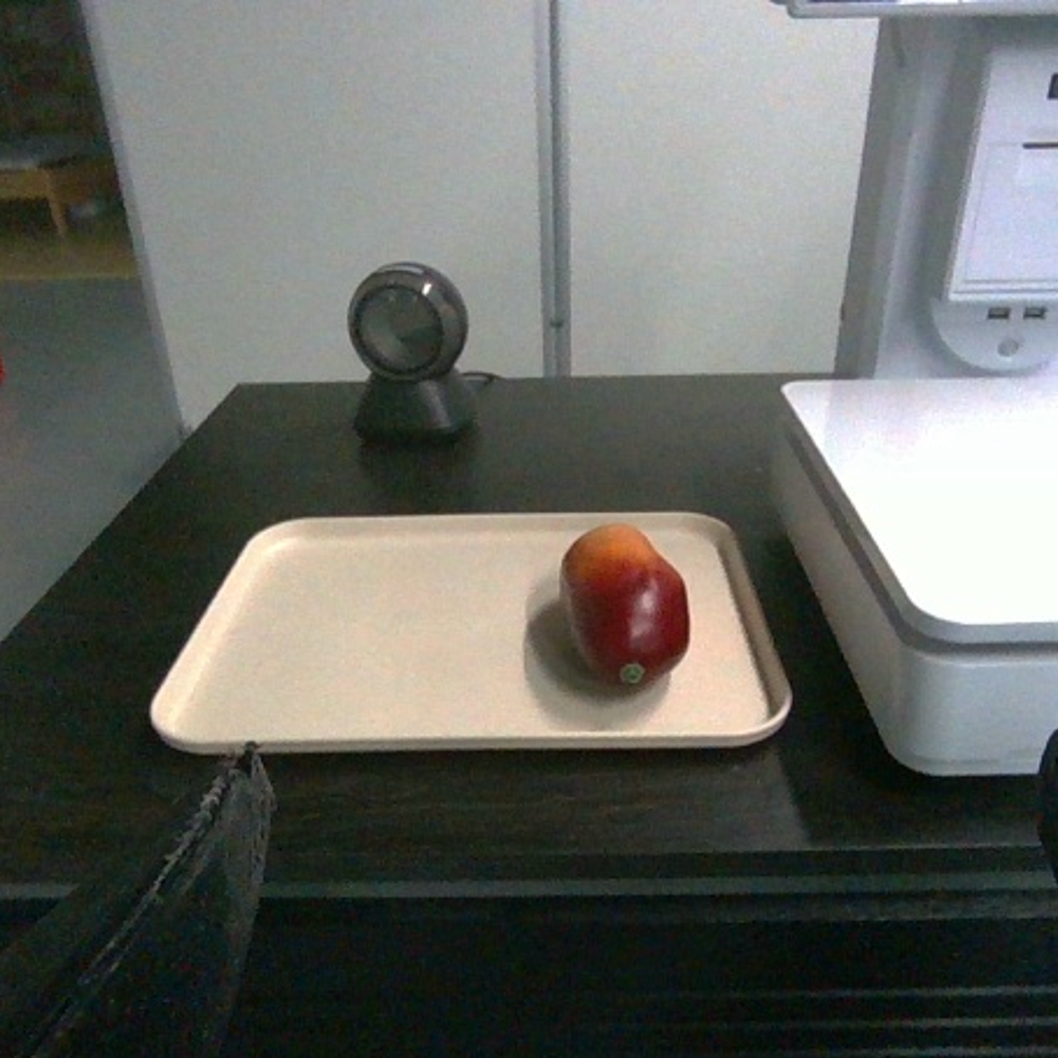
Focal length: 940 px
Prompt: In a Cartesian frame with y pointing up over the image, would subtracting the y of the dark red mango from the y of the round black barcode scanner give a negative or positive number?
Response: positive

Prompt: Poking the dark red mango so it drifts toward the round black barcode scanner: right or left side, as the camera sees it?
Response: right

Prompt: Camera's view: is rightward or leftward the way to push the round black barcode scanner so it ends up touching the dark red mango?
Response: rightward

